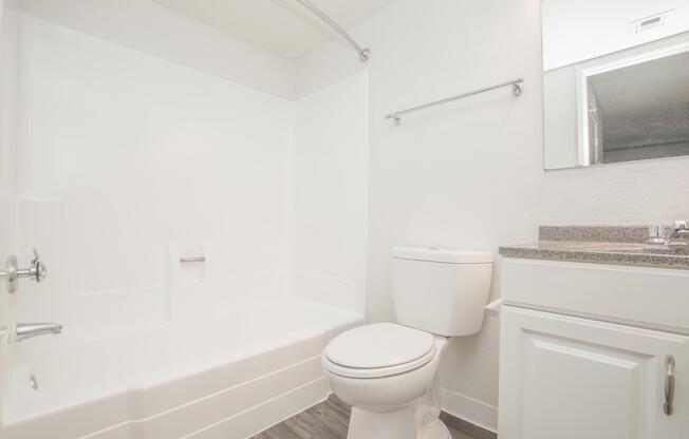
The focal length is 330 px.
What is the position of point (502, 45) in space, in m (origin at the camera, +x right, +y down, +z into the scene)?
(0.72, -0.79, 1.49)

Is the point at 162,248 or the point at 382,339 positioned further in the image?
the point at 162,248

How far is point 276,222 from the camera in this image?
246cm

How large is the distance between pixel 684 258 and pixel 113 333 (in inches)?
86.2

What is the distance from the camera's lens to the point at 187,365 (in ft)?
4.34

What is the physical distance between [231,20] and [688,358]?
8.23 ft

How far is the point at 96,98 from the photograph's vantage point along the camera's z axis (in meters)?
1.68

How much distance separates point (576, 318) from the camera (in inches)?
34.4

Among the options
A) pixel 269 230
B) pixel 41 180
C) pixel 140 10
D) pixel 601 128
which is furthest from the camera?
pixel 269 230

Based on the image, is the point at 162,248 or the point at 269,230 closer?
the point at 162,248

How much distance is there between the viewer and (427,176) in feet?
5.75

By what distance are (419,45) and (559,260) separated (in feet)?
4.58

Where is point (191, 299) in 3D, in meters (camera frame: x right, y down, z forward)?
(-0.91, 0.48, 1.96)

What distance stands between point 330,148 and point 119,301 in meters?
1.53

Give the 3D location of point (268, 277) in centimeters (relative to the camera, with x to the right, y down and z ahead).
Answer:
(-55, 42, 239)

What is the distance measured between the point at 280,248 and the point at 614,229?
1.96 m

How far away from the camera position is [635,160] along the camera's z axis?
117cm

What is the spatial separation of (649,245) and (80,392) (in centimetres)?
194

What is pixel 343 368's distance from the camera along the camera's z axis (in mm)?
1090

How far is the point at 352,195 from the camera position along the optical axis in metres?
2.12

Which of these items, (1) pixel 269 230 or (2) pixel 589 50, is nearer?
(2) pixel 589 50

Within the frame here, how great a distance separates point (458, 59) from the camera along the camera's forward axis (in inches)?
64.5

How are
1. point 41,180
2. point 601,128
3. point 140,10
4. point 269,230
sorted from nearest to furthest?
point 601,128 → point 41,180 → point 140,10 → point 269,230
